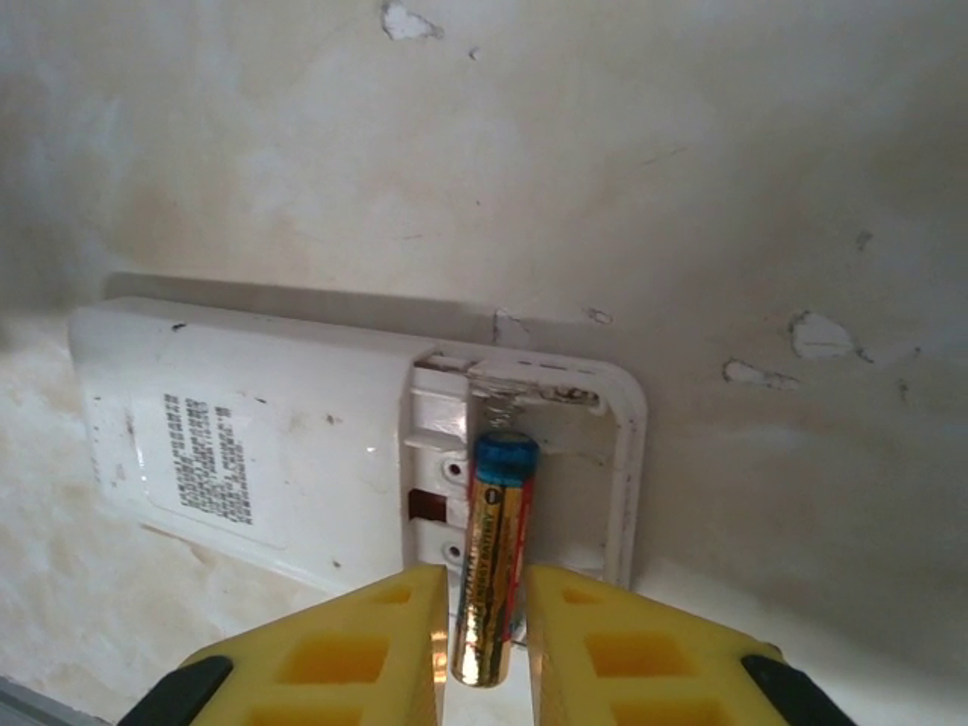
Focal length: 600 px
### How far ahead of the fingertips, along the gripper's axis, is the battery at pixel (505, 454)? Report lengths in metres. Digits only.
0.010

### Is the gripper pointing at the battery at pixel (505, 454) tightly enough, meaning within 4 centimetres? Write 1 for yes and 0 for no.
1

